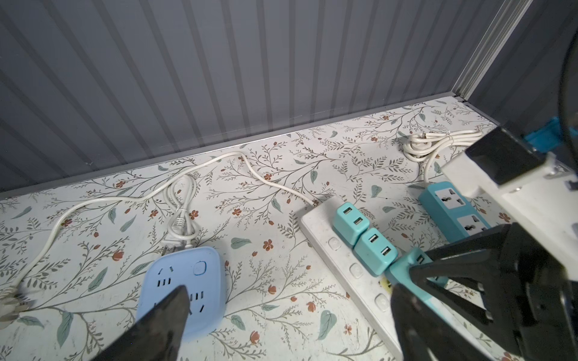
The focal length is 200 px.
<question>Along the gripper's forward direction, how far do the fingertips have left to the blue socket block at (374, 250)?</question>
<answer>11 centimeters</answer>
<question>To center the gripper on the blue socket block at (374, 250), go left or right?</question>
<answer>Right</answer>
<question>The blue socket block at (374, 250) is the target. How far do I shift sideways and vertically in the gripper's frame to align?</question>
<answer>10 centimeters to the right, then 9 centimeters down</answer>
